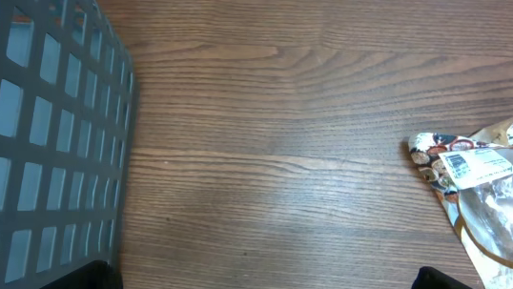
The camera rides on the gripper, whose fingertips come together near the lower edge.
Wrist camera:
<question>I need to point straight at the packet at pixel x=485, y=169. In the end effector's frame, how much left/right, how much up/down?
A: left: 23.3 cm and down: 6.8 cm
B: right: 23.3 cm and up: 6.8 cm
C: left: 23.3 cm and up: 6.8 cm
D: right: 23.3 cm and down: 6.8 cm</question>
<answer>D</answer>
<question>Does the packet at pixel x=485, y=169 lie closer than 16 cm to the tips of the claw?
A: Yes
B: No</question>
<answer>B</answer>
